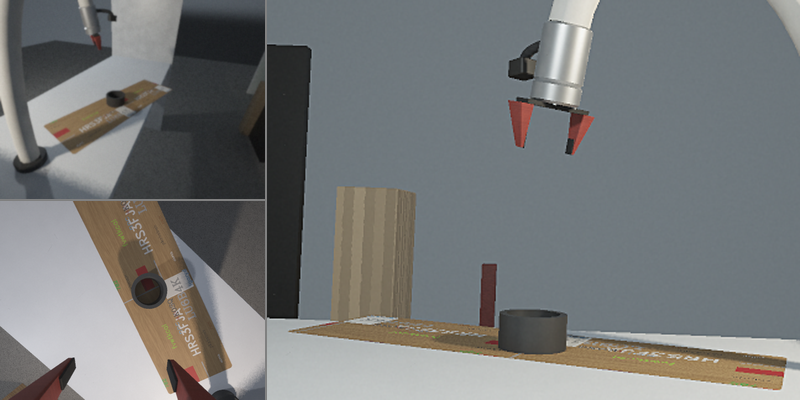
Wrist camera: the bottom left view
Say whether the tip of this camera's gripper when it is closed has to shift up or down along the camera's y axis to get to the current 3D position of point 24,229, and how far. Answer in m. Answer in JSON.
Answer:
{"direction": "up", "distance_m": 0.268}

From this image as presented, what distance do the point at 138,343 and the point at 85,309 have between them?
0.197 m

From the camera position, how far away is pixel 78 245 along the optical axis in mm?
364

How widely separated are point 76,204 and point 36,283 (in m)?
0.263

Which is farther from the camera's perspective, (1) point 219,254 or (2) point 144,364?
(1) point 219,254

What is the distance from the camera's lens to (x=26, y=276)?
1.227ft

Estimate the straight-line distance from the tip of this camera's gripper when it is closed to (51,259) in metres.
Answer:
0.395

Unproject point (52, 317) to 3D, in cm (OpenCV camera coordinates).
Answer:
(-25.1, 5.4, 38.2)

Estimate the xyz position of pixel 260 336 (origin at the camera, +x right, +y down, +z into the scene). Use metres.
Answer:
(0.390, 0.108, 0.372)

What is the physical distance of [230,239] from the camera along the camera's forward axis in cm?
111.4

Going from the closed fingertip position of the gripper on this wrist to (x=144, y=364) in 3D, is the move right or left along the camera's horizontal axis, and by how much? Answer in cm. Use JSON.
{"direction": "right", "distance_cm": 4.9}

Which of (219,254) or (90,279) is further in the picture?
(219,254)

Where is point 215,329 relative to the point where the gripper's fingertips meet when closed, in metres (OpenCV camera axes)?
(0.265, 0.033, 0.266)

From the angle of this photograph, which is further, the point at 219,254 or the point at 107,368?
the point at 219,254

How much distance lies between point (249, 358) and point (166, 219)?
46.40 inches

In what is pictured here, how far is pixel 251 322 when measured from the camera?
1.214 feet

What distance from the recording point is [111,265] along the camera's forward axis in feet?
1.200

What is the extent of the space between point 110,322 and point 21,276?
307 millimetres

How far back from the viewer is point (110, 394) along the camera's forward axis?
39.6 centimetres

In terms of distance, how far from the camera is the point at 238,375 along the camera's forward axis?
38.3 centimetres

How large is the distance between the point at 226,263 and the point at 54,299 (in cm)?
138.9

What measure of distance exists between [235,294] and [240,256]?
1.095 meters

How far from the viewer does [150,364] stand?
38.6cm

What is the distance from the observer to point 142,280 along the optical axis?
1.204 feet

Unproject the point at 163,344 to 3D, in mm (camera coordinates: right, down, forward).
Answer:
(98, 137, 380)
